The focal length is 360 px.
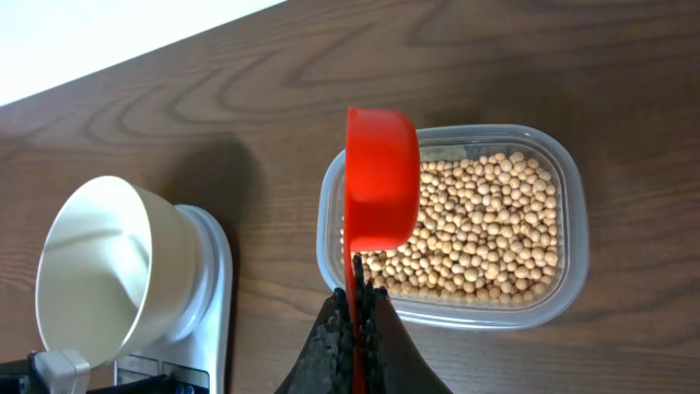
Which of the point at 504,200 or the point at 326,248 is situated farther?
the point at 326,248

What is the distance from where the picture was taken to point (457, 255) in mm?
223

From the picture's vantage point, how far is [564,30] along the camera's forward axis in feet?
0.899

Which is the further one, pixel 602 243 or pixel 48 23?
pixel 48 23

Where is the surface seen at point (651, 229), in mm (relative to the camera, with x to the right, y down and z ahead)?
(197, 22, 227)

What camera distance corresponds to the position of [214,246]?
1.163ft

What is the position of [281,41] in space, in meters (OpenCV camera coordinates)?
(-0.074, -0.176, 0.404)

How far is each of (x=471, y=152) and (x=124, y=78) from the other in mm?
537

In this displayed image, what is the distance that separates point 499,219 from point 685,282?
0.390 ft

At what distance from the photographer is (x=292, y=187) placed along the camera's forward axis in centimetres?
35.7

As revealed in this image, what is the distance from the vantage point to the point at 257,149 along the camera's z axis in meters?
0.388

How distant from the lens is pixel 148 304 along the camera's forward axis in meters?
0.274

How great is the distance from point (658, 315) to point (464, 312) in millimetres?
125

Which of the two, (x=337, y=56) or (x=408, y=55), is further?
(x=337, y=56)

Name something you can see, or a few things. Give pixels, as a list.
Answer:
- vivid red scoop (382,174)

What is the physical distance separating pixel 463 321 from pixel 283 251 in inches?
7.59

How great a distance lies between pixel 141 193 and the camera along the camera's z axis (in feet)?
0.996

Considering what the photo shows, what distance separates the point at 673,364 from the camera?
0.691 ft
